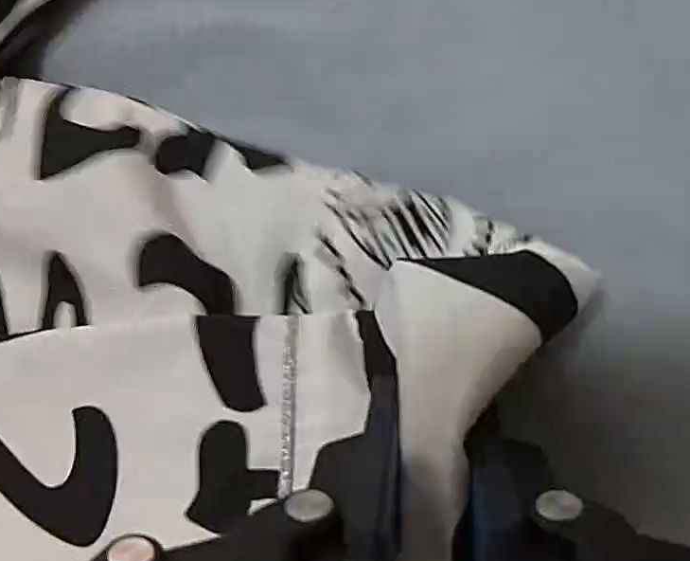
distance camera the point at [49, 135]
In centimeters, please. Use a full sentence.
The z-distance from the camera to the point at [49, 135] is 19.4 centimeters.

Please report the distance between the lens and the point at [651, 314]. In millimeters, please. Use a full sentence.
In this image, the depth of the point at [651, 314] is roughly 121 millimeters.

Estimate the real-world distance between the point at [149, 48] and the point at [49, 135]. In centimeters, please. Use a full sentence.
The Euclidean distance from the point at [149, 48] to the point at [49, 135] measures 5.7 centimeters.

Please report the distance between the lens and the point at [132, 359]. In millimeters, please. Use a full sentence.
The camera is separated from the point at [132, 359] by 160 millimeters.

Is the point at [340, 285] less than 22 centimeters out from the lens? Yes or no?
yes

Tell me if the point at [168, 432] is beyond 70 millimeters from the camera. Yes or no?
yes

